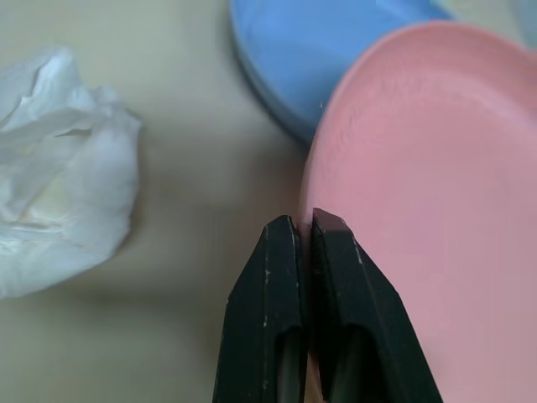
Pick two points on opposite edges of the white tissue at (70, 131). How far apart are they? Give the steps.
Real size ≈ 6.9 cm
Opposite edges: (70, 53), (70, 276)
Apparent size = 276 - 53 = 223 px
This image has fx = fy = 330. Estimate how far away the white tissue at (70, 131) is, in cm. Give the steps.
Distance = focal length · real size / apparent size = 330 · 6.9 / 223 = 10.2 cm
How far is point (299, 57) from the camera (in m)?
0.203
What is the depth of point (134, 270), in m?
0.121
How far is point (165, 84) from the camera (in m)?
0.169
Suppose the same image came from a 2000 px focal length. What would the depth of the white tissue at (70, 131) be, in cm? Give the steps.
Distance = focal length · real size / apparent size = 2000 · 6.9 / 223 = 61.9 cm
